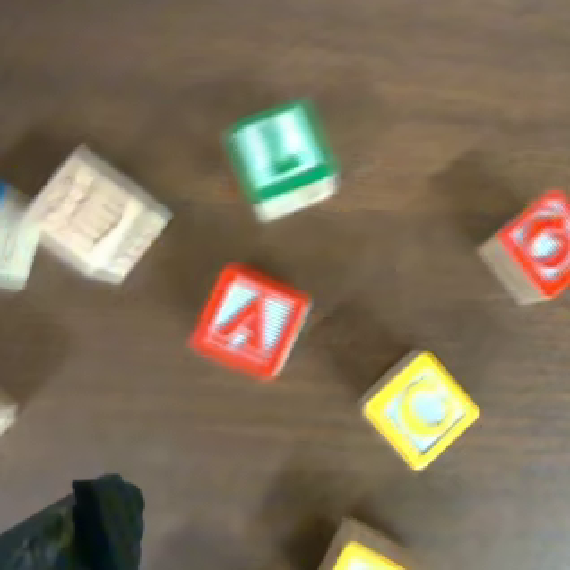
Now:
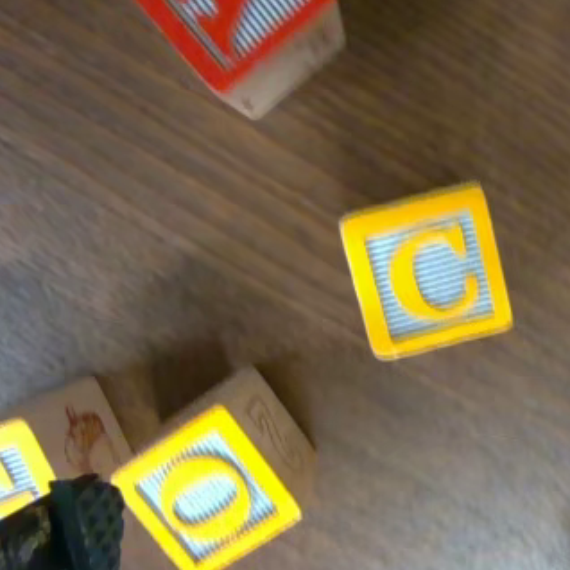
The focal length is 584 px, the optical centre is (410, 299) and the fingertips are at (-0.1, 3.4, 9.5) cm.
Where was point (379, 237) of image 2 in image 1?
[388, 406]
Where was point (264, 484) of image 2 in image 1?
out of view
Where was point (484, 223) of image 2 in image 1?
[437, 370]
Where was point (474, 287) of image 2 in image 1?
[450, 405]
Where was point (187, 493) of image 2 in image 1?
out of view
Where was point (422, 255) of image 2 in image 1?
[415, 403]
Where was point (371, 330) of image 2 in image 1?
[408, 456]
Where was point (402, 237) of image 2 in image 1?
[400, 399]
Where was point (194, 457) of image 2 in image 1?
out of view
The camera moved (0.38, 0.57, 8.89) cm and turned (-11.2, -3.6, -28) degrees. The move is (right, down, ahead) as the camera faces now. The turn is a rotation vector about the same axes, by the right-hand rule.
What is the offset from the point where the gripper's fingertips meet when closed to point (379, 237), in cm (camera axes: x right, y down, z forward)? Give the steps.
In image 1: (388, 406)
Lens distortion: small
Corrected for the turn = (388, 406) rotated by (11.2, 3.6, 28) degrees = (404, 281)
Parallax in y = 281 − 237 = 44 px
Pixels from centre = 281 − 299 = -18 px
Depth = (focal length × move down − pixels from centre × move ahead) / parallax = (584 × 0.57 − (-18) × 8.89) / 44 = (332.88 − (-160.02)) / 44 = 492.9 / 44 = 11.2 cm
Right of the camera = (x − centre x) × depth / focal length = (379 − 410) × 11.2 / 584 = -0.6 cm
Down from the camera = (y − centre y) × depth / focal length = (237 − 299) × 11.2 / 584 = -1.2 cm
From the fingertips = (right, down, depth) − fingertips = (-0.6, -1.2, 11.2) − (-0.1, 3.4, 9.5) = (-0.5, -4.6, 1.7) cm
Would closing now pinch that exact spot? no
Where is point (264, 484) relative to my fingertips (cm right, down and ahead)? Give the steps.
In image 1: out of view, so can't triangulate
Depth ≈ 12.4 cm
Right of the camera = (x − centre x) × depth / focal length = (264 − 410) × 12.4 / 584 = -3.1 cm
Down from the camera = (y − centre y) × depth / focal length = (484 − 299) × 12.4 / 584 = 3.9 cm
From the fingertips = (right, down, depth) − fingertips = (-3.1, 3.9, 12.4) − (-0.1, 3.4, 9.5) = (-3.0, 0.5, 2.9) cm
Would closing now pinch that exact spot? no
